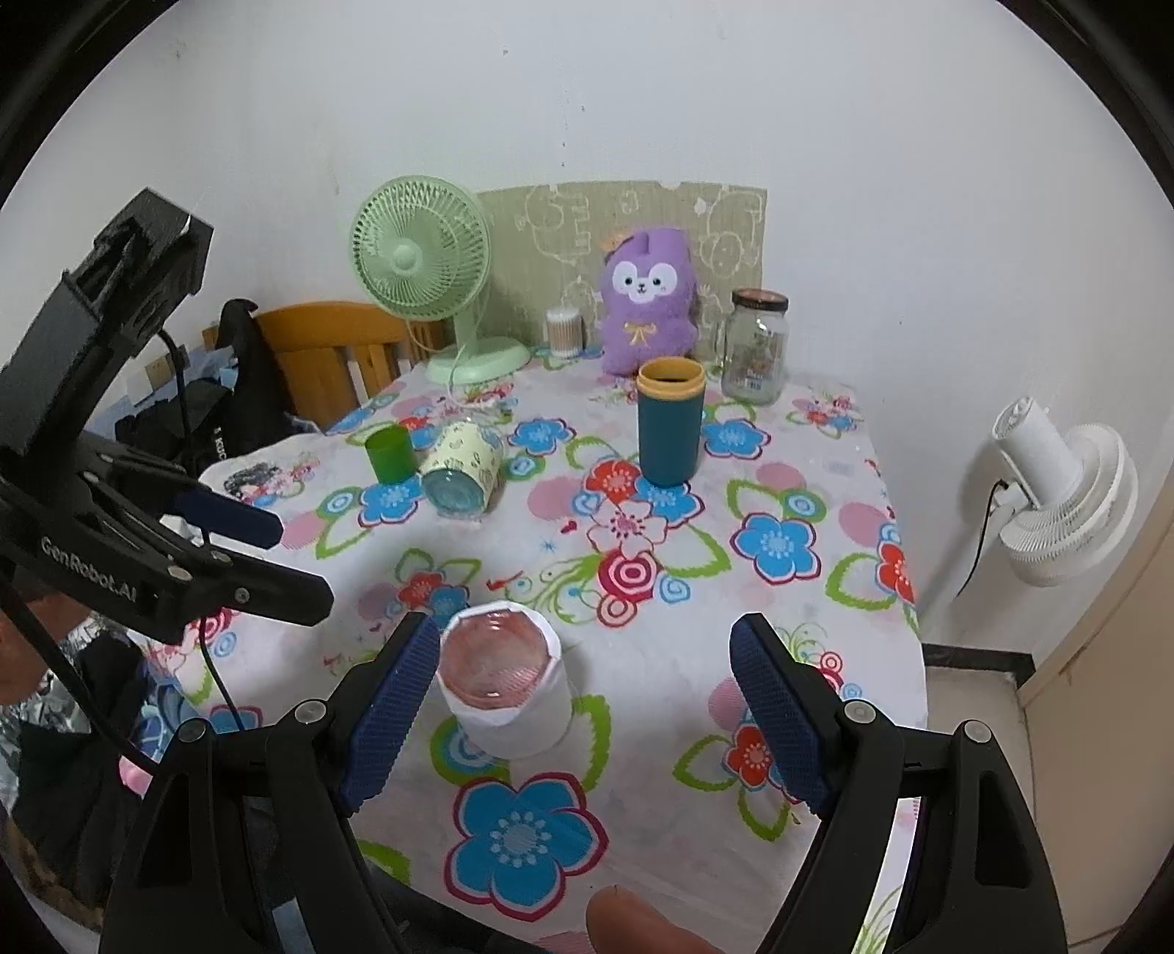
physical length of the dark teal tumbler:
12.3 cm
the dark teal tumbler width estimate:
5.6 cm
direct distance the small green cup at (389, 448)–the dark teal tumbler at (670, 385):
28.6 cm
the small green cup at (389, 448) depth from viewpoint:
43.6 cm
